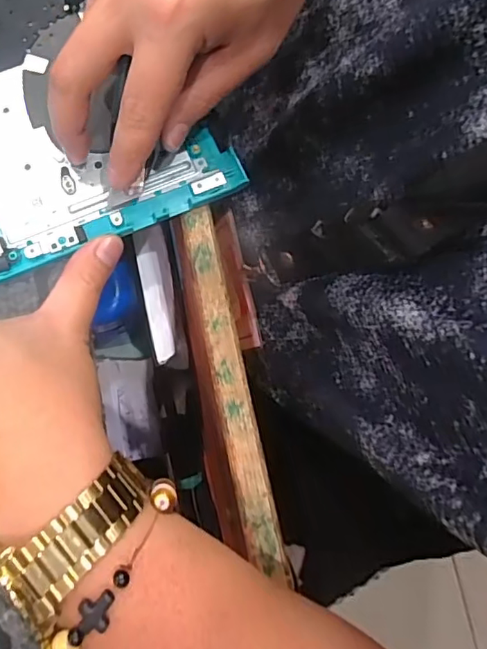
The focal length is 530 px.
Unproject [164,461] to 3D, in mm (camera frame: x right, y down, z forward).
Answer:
(-69, 102, 436)

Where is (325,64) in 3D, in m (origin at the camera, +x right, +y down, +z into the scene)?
(0.044, -0.153, 0.302)

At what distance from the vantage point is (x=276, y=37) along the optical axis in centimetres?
23.6

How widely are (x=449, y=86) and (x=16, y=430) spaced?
239 mm

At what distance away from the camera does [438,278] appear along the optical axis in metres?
0.244

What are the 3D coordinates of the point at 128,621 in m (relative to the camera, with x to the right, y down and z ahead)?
(-0.043, 0.099, 0.196)

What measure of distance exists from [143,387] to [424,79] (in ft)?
0.948

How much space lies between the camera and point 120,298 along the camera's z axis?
0.334m

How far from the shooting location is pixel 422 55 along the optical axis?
244 mm

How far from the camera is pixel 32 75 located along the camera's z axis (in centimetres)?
27.6

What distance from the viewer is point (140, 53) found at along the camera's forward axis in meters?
0.209

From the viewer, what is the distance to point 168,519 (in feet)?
0.723

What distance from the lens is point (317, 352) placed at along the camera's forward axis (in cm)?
32.5

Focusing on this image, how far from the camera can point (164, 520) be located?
21.9 cm

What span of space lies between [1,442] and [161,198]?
6.01 inches

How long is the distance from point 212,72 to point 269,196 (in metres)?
0.117
